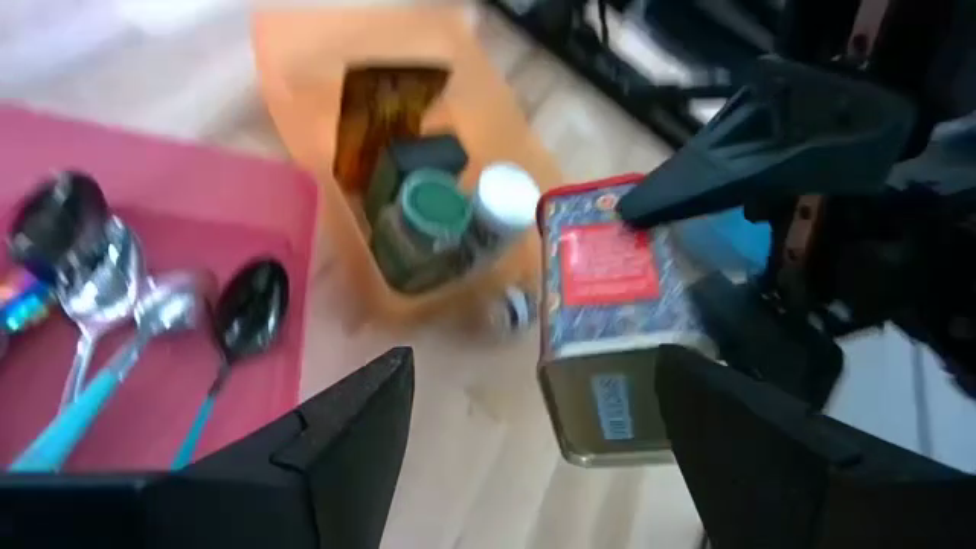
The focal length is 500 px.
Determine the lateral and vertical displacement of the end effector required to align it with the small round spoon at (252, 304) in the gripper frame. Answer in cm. Move 16.0 cm left and 6.4 cm down.
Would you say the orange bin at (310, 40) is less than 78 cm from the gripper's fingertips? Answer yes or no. Yes.
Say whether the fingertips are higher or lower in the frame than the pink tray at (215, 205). In the frame, the fingertips appear lower than the pink tray at (215, 205).
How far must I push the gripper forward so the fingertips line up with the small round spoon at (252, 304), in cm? Close to 18.5 cm.
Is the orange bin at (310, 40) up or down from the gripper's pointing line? Move the gripper up.
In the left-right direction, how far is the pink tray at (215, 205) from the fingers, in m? Something like 0.199 m left.
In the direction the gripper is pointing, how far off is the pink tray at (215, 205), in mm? 233 mm more.
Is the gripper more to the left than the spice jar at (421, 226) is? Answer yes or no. No.
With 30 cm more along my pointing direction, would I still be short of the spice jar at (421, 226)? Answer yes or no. No.
